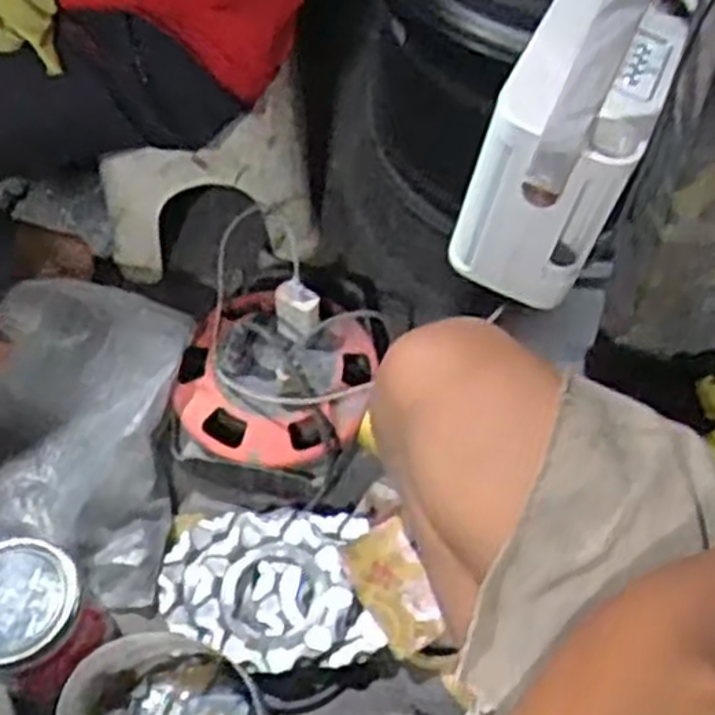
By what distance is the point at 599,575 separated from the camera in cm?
51.7

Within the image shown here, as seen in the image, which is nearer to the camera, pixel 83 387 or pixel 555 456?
pixel 555 456

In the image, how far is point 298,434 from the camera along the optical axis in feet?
2.93

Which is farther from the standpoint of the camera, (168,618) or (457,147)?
(457,147)

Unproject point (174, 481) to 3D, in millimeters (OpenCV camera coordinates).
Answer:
(-179, 121, 916)

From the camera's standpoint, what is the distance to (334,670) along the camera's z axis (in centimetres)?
80.9

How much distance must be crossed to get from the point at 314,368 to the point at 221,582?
22.3cm

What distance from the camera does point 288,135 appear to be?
94.3 cm

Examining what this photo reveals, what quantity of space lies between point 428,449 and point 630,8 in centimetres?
28.1

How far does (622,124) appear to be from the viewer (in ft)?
1.90

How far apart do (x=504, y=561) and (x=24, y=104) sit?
1.693 feet

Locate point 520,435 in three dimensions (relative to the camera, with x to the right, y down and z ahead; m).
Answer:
(0.095, 0.046, 0.538)

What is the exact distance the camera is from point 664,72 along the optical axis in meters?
0.61

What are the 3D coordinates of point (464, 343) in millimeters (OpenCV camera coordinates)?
(66, -9, 572)

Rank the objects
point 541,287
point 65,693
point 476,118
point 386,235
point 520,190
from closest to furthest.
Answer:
1. point 520,190
2. point 541,287
3. point 65,693
4. point 476,118
5. point 386,235

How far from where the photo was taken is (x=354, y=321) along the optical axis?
2.915ft

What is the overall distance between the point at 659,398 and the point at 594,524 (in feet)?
1.08

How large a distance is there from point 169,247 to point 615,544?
2.157 ft

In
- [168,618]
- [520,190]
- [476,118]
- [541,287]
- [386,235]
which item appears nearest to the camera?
[520,190]

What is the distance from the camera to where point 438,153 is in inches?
42.12

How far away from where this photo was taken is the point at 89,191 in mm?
1083

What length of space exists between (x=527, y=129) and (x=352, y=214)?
1.679 feet

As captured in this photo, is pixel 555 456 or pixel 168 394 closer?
pixel 555 456
